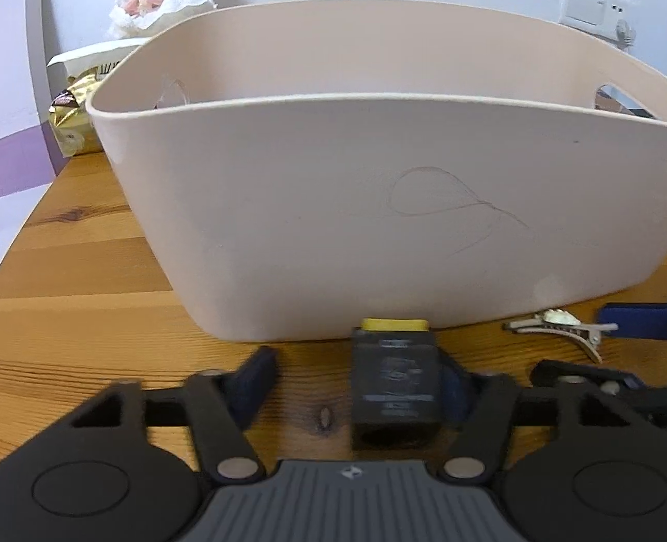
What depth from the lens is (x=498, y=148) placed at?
3.45 inches

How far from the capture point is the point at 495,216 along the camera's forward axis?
0.351ft

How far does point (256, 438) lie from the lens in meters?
0.141

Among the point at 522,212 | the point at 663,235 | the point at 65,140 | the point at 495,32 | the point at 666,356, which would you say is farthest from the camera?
the point at 65,140

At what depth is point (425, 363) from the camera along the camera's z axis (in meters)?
0.123

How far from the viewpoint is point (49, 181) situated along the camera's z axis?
0.444 meters

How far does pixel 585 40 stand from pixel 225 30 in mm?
263

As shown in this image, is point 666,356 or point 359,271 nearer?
point 359,271

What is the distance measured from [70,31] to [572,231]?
64.1 centimetres

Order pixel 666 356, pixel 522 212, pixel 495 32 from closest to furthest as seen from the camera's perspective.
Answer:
pixel 522 212
pixel 666 356
pixel 495 32

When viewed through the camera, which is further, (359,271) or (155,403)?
(359,271)

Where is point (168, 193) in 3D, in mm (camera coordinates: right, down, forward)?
(-45, -21, 96)

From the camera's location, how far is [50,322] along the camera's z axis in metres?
0.180

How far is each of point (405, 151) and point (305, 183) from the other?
2.6 centimetres

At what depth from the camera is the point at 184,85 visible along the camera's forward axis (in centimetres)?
19.5

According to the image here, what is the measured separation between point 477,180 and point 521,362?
104 millimetres

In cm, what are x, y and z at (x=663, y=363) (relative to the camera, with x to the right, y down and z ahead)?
(17.9, 5.3, 14.9)

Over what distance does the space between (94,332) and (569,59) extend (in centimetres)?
37.3

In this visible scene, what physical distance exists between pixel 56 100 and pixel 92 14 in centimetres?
22.6

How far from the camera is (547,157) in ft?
0.296

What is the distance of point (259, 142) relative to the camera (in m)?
0.084

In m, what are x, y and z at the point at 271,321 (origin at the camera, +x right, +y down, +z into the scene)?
(-0.024, 0.020, 0.147)

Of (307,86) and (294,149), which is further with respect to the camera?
(307,86)
